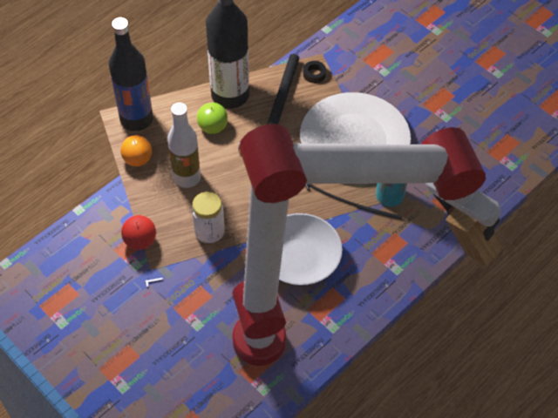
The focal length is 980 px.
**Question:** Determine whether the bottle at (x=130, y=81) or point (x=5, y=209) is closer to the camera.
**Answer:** The bottle at (x=130, y=81).

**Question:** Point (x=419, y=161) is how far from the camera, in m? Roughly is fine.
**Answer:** 1.5 m.

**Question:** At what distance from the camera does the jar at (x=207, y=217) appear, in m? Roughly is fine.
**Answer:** 1.9 m.

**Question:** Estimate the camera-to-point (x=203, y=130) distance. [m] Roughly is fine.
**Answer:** 2.2 m.

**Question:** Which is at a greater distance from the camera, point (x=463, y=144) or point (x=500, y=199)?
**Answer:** Point (x=500, y=199).

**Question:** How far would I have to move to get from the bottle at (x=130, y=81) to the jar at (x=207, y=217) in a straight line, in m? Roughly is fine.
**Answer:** 0.3 m.

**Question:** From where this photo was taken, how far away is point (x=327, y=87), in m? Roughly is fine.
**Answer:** 2.3 m.

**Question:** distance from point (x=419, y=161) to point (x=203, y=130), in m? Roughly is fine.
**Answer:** 0.8 m.

